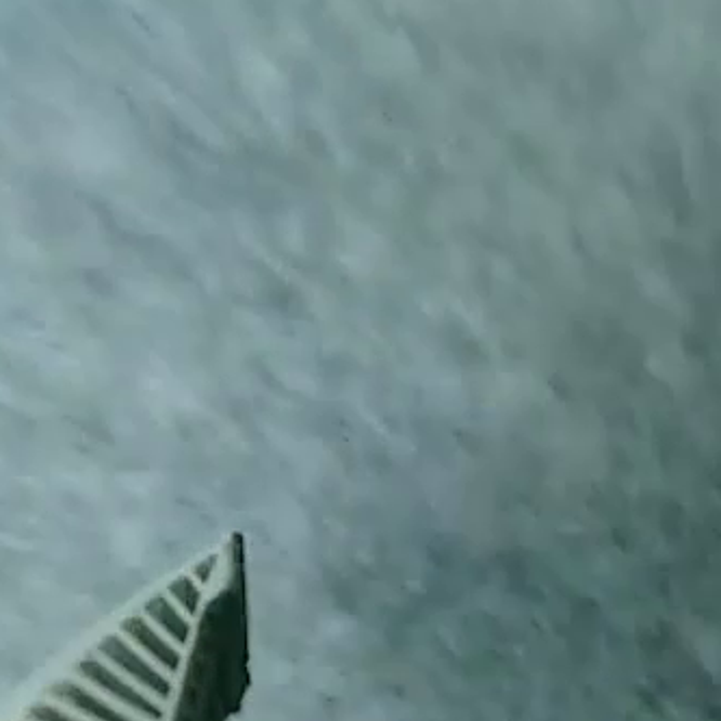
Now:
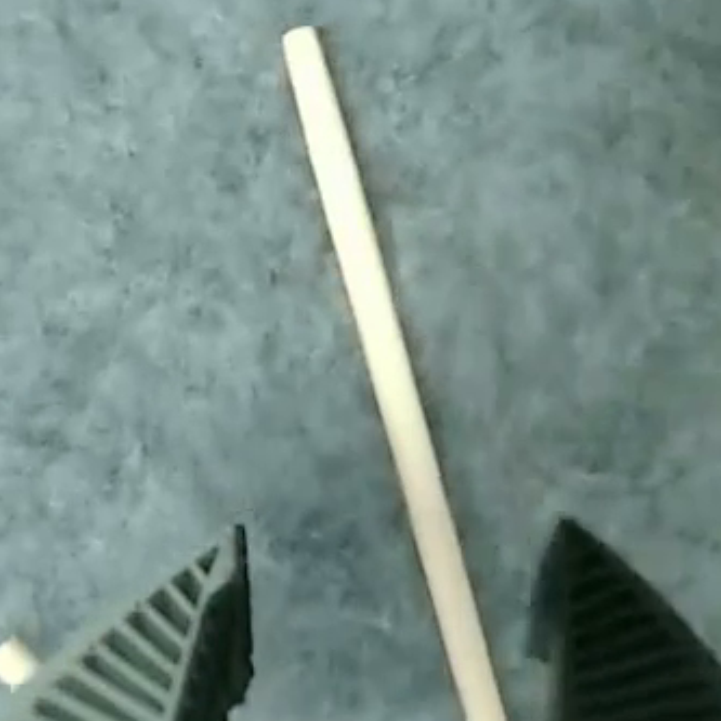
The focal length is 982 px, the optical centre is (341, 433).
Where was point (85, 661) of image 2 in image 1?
on the gripper
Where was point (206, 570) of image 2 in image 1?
on the gripper
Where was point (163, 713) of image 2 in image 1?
on the gripper
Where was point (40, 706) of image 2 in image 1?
on the gripper
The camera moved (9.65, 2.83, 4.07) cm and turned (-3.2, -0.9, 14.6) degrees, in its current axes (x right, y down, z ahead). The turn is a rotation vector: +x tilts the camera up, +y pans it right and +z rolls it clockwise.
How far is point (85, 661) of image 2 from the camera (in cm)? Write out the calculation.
Same point in image 1: it moves with the camera, so can't triangulate
Depth by eye ≈ 9.7 cm
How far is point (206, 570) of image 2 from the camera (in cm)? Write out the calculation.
Same point in image 1: it moves with the camera, so can't triangulate
Depth by eye ≈ 11.8 cm
